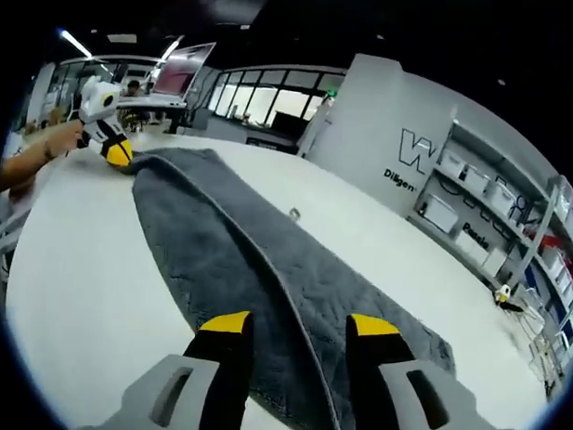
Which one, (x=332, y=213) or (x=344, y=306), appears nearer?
(x=344, y=306)

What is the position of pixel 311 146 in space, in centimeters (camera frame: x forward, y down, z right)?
(269.0, -98.8, 35.0)

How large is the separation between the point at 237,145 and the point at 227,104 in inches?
232.44

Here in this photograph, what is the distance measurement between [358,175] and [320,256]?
264.2cm

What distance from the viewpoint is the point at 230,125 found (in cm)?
238.5

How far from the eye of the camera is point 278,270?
0.655 feet

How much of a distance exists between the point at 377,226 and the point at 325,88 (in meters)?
3.98

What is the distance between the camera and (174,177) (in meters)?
0.27

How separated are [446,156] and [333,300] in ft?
7.19

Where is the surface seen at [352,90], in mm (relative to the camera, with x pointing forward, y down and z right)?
(2402, -1884, 951)

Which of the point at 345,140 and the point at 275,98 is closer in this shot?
the point at 345,140

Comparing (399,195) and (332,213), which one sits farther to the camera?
(399,195)

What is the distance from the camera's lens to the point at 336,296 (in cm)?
20.0

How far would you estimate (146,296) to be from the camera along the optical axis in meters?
0.12

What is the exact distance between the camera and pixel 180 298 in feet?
0.43

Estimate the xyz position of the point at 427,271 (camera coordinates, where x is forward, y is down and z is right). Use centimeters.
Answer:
(38.2, 13.6, 34.9)

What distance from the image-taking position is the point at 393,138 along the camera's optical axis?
225.7cm

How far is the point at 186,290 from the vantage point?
140 millimetres

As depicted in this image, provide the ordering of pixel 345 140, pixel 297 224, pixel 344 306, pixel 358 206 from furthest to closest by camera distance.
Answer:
pixel 345 140 → pixel 358 206 → pixel 297 224 → pixel 344 306

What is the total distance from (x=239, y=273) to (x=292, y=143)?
9.386ft

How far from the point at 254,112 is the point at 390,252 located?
538.9 cm

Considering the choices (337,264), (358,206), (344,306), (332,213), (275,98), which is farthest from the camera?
(275,98)

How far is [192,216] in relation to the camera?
0.738ft
